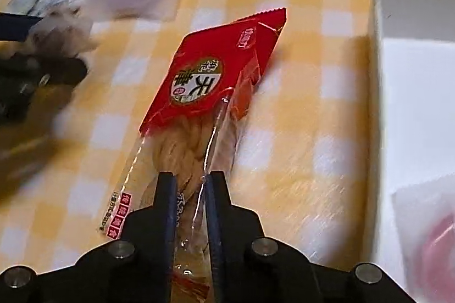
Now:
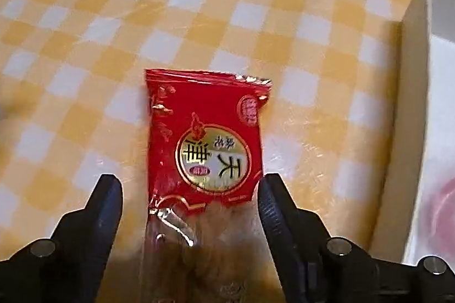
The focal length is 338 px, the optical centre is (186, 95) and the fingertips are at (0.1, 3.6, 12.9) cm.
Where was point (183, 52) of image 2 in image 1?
[130, 134]
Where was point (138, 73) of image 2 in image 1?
[92, 162]
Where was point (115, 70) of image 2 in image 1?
[70, 161]
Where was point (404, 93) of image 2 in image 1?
[373, 125]
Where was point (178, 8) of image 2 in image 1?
[122, 85]
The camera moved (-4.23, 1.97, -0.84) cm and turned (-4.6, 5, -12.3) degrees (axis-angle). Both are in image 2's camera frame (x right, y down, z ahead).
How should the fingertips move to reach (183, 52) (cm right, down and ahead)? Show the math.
Match in image 1: (130, 134)
Lens distortion: small
With the camera's turn undone = (130, 134) rotated by (4.6, -5, 12.3) degrees = (95, 91)
Disparity in x = 95 - 183 = -88 px
Pixels from centre = 95 - 186 = -91 px
Depth = (focal length · move right - pixels from centre · move ahead) / disparity = (338 · (-4.23) - (-91) · (-0.84)) / (-88) = (-1429.74 - 76.44) / (-88) = -1506.18 / (-88) = 17.1 cm
Right of the camera = (x - centre x) · depth / focal length = (183 - 186) · 17.1 / 338 = -0.2 cm
Down from the camera = (y - centre y) · depth / focal length = (52 - 95) · 17.1 / 338 = -2.2 cm
From the fingertips = (right, down, depth) - fingertips = (-0.2, -2.2, 17.1) - (0.1, 3.6, 12.9) = (-0.3, -5.8, 4.2) cm
Between the fingers? no
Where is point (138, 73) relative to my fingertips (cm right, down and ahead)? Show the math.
Match in image 1: (92, 162)
Lens distortion: small
With the camera's turn undone = (92, 162) rotated by (4.6, -5, 12.3) degrees = (51, 111)
Disparity in x = 51 - 138 = -87 px
Pixels from centre = 51 - 186 = -135 px
Depth = (focal length · move right - pixels from centre · move ahead) / disparity = (338 · (-4.23) - (-135) · (-0.84)) / (-87) = (-1429.74 - 113.4) / (-87) = -1543.14 / (-87) = 17.7 cm
Right of the camera = (x - centre x) · depth / focal length = (138 - 186) · 17.7 / 338 = -2.5 cm
Down from the camera = (y - centre y) · depth / focal length = (73 - 95) · 17.7 / 338 = -1.2 cm
From the fingertips = (right, down, depth) - fingertips = (-2.5, -1.2, 17.7) - (0.1, 3.6, 12.9) = (-2.6, -4.8, 4.8) cm
Between the fingers? no
